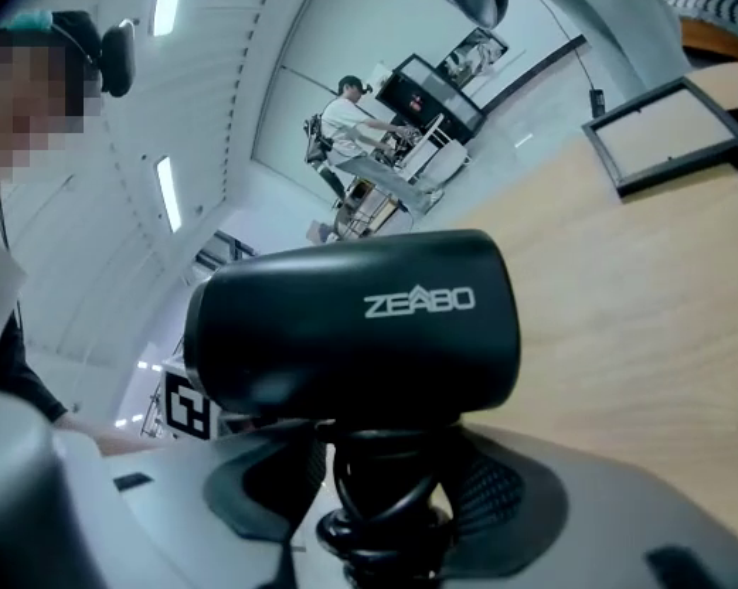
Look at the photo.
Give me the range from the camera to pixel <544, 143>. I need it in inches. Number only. 34.5
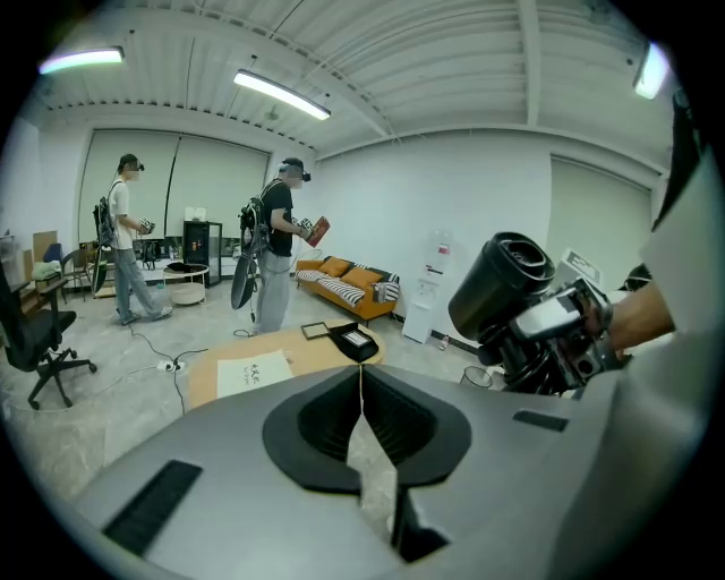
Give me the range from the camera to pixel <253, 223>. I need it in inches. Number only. 42.9
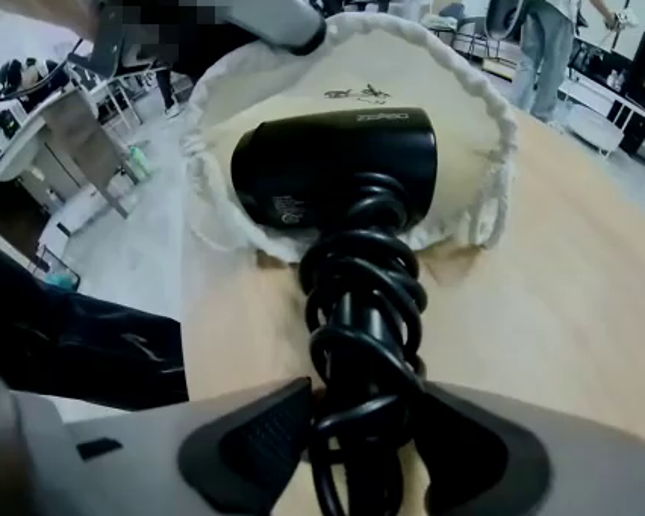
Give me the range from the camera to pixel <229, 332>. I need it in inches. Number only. 5.4
